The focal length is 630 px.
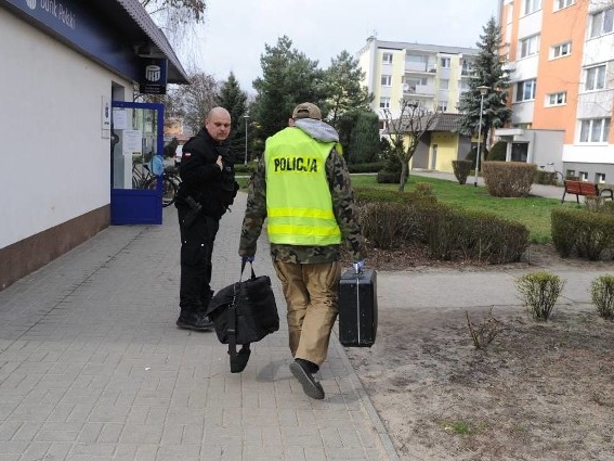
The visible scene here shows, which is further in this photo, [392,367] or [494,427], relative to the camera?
[392,367]

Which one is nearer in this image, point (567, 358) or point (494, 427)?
point (494, 427)

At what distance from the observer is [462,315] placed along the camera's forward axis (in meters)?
6.59

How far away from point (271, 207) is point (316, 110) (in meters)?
0.72

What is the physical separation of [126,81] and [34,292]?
793 cm

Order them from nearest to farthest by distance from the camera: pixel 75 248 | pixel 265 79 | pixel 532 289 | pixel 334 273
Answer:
pixel 334 273, pixel 532 289, pixel 75 248, pixel 265 79

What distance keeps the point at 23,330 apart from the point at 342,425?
3.04 metres

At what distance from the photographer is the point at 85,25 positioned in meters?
9.19

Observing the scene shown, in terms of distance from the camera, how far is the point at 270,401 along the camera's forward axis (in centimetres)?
413

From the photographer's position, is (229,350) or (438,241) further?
(438,241)

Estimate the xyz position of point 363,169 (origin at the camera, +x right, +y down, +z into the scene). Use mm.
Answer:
(3910, -4210, 43809)

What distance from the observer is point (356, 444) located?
3.58 metres

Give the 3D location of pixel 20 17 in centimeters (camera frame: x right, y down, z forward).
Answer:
(-314, -232, 691)

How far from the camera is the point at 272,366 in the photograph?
482 cm

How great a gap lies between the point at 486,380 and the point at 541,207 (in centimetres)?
1585

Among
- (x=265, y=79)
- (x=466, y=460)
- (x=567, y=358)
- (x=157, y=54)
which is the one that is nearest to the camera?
(x=466, y=460)

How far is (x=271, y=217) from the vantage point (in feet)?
13.8

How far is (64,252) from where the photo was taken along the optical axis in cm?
880

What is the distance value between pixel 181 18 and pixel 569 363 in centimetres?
2234

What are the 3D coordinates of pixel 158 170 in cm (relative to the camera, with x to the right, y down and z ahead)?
(-292, -117, 1242)

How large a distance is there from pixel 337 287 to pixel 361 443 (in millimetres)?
1064

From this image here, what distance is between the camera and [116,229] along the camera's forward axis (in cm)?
1153

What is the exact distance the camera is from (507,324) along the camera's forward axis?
20.3ft
